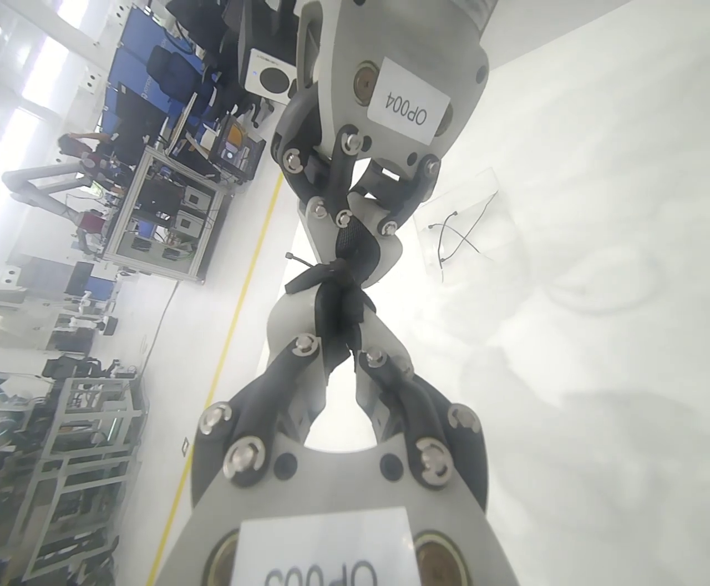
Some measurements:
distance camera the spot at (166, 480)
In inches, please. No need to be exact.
The spot at (166, 480) lies at roughly 88 in from the camera.

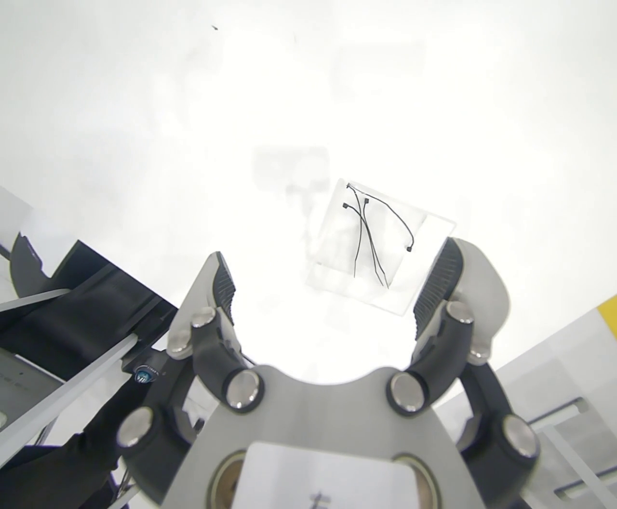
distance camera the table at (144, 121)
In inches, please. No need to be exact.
The table at (144, 121) lies at roughly 7 in from the camera.

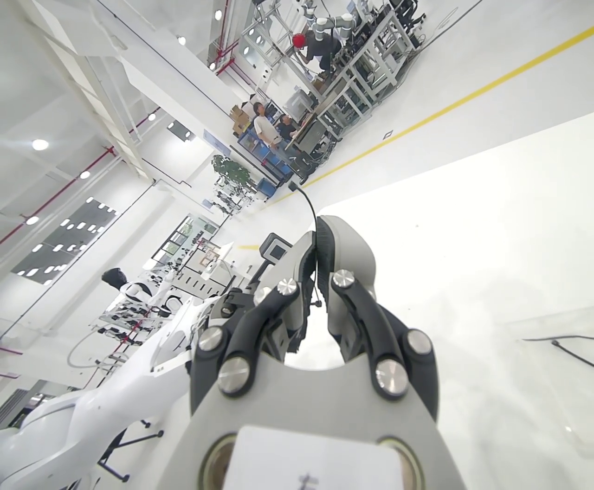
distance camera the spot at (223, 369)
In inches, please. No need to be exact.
The spot at (223, 369) lies at roughly 2 in from the camera.

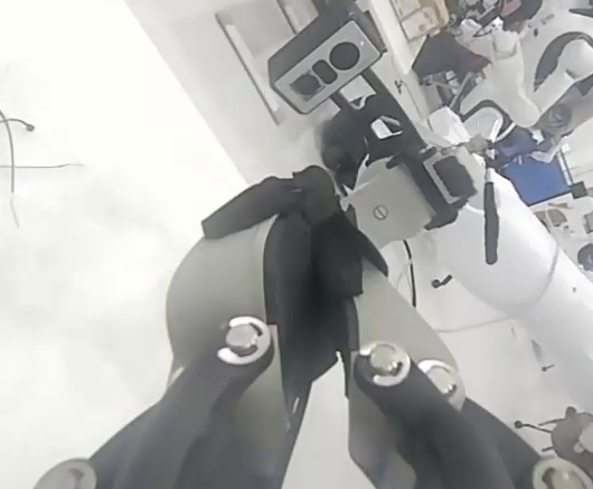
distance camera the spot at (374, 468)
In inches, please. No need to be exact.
The spot at (374, 468) lies at roughly 4 in from the camera.

